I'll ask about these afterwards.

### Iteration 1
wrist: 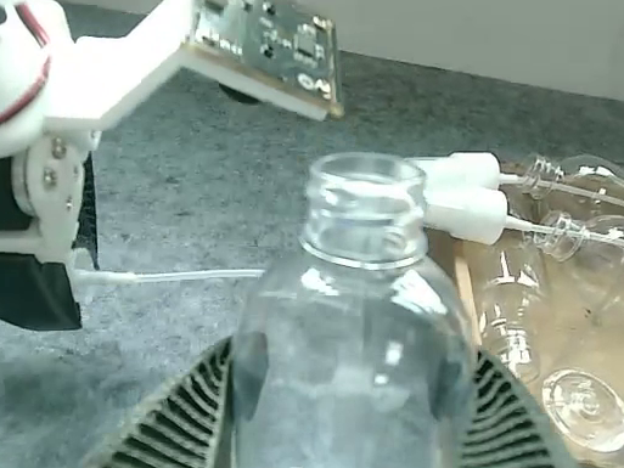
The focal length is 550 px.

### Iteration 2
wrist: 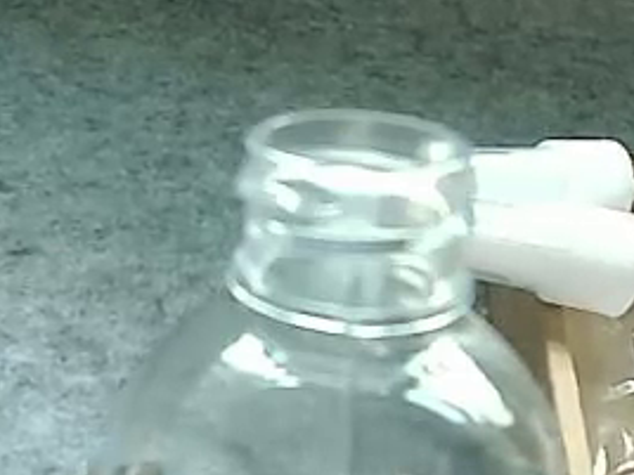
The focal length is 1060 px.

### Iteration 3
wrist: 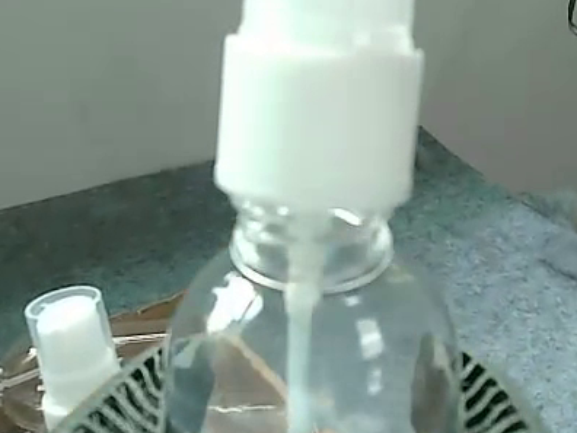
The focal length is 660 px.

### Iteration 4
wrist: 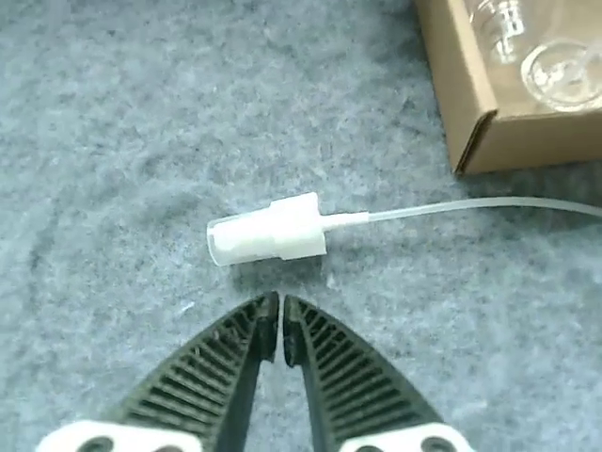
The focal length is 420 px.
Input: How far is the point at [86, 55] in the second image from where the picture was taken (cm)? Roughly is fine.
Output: 36 cm, roughly.
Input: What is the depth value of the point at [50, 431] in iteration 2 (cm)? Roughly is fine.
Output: I'd estimate 24 cm.
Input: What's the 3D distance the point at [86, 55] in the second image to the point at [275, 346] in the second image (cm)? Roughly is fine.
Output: Roughly 28 cm in a straight line.
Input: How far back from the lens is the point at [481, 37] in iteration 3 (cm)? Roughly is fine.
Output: It's 59 cm away.
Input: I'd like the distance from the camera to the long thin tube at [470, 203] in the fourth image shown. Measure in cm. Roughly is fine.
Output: Estimated at 16 cm.
